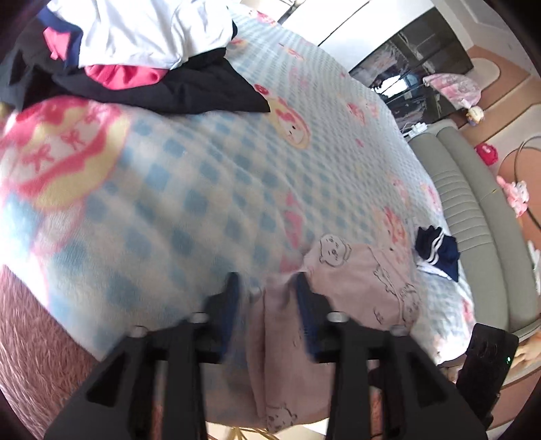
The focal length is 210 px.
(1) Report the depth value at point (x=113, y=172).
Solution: 4.1 inches
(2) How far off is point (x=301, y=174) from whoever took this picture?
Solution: 10.3 inches
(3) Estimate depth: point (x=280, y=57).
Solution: 20.1 inches
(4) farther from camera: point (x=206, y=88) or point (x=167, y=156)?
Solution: point (x=206, y=88)
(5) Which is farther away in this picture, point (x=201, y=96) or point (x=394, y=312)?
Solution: point (x=201, y=96)
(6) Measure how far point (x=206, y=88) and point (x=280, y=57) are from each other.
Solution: 20.2 inches
